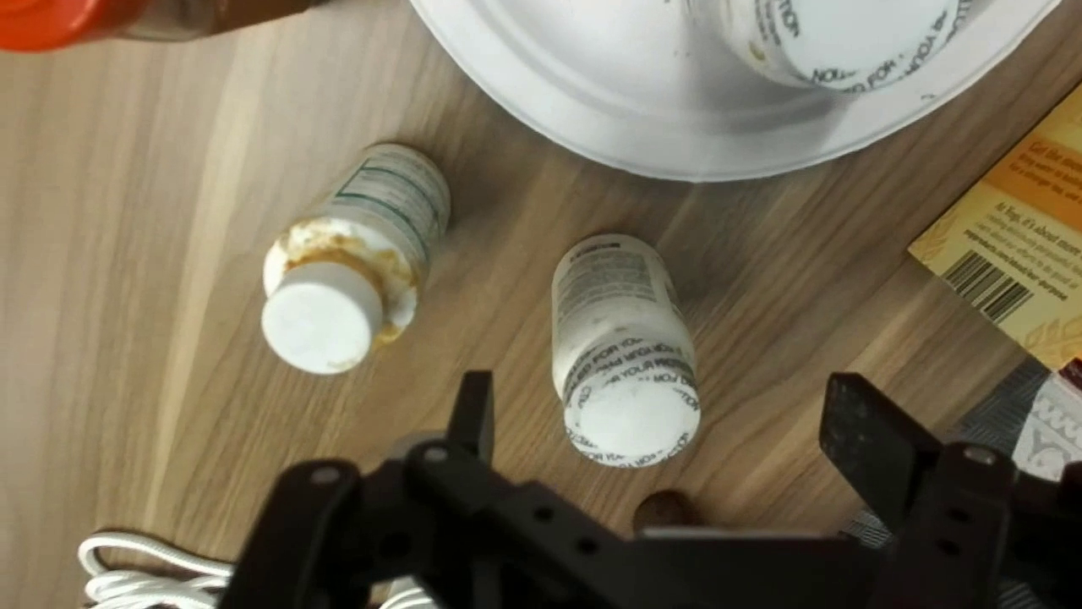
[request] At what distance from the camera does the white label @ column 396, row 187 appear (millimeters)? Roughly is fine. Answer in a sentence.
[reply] The distance between the lens and the white label @ column 396, row 187 is 188 mm.
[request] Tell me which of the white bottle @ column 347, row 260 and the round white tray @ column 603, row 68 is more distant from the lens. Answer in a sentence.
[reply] Of the pair the white bottle @ column 347, row 260 and the round white tray @ column 603, row 68, the one farther out is the round white tray.
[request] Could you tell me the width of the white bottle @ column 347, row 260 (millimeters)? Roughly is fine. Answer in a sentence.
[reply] The white bottle @ column 347, row 260 is approximately 37 mm in width.
